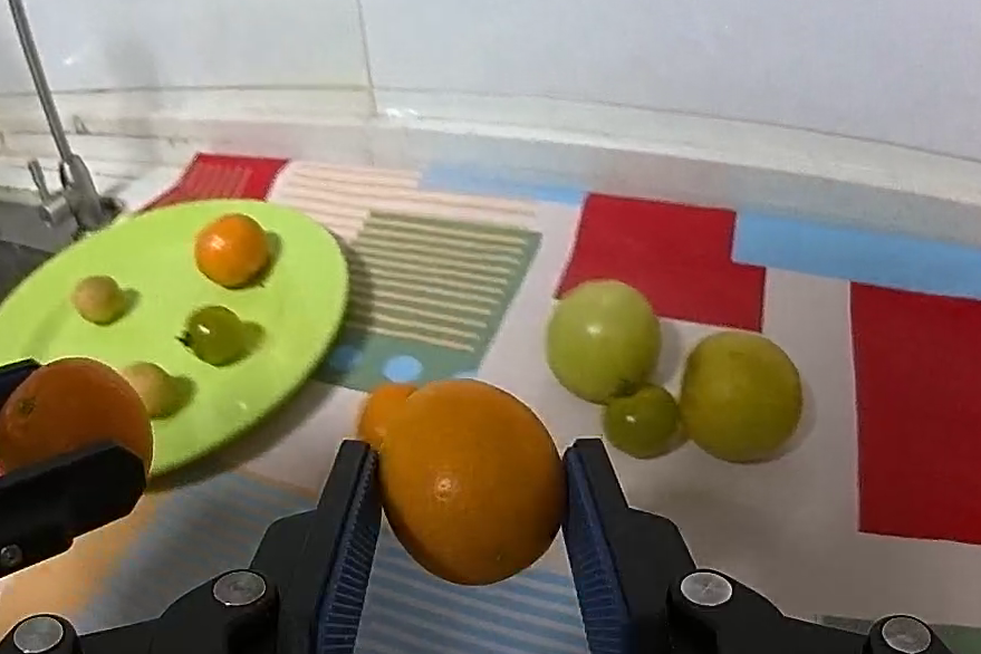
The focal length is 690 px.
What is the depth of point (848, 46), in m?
0.307
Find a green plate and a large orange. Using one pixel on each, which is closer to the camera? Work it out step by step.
Green plate: at (295, 304), depth ≈ 33.4 cm
Large orange: at (469, 464), depth ≈ 10.6 cm
Compare the depths: 10.6 < 33.4
Answer: large orange
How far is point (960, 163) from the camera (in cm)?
31.3
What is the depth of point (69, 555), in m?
0.230
